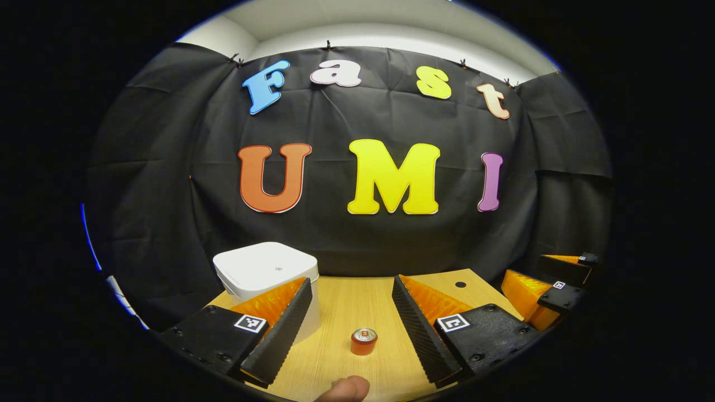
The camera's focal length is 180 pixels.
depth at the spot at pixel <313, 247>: 63.9 centimetres
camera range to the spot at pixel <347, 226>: 63.0 centimetres
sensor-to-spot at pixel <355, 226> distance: 62.9 centimetres
